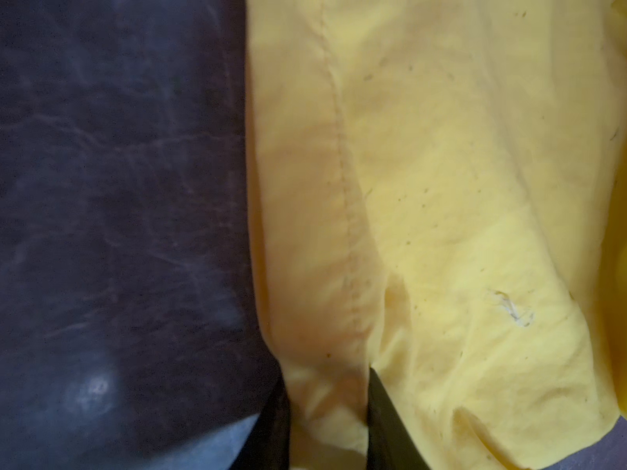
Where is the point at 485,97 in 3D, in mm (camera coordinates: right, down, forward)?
(65, -48, 95)

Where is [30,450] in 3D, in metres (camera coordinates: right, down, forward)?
(-0.072, 0.052, 0.072)

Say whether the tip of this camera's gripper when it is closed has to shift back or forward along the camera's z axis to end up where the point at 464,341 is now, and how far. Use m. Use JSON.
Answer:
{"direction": "forward", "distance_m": 0.018}

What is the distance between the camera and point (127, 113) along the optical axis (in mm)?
65

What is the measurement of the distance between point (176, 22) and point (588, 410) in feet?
0.89

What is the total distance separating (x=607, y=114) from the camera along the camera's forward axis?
0.475ft

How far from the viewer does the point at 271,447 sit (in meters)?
0.06

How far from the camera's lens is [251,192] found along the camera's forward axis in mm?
78

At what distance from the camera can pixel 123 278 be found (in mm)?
72

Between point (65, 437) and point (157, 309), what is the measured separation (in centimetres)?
3.8

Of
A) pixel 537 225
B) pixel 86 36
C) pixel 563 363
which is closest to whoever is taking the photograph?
pixel 86 36

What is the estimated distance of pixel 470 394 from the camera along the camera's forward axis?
0.402ft

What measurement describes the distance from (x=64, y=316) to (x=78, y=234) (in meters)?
0.02

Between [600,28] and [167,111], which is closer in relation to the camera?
[167,111]

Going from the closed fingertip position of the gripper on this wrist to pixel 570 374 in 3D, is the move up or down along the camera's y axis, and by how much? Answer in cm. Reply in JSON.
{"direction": "down", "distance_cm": 2.6}

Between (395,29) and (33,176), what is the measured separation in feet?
0.32

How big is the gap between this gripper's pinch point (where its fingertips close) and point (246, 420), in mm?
30

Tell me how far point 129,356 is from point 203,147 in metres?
0.06

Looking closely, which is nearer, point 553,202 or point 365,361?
point 365,361

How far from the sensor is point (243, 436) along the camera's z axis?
0.315 feet

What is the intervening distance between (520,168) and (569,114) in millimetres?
52

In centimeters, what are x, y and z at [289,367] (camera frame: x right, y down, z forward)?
(-0.7, 3.7, 7.9)

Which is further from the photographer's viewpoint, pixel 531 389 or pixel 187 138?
pixel 531 389

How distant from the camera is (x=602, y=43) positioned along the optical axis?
134 mm

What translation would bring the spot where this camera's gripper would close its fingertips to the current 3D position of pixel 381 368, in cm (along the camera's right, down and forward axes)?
(2.1, -0.3, 0.5)

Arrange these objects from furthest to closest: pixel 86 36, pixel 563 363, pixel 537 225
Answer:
1. pixel 563 363
2. pixel 537 225
3. pixel 86 36

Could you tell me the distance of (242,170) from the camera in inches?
3.07
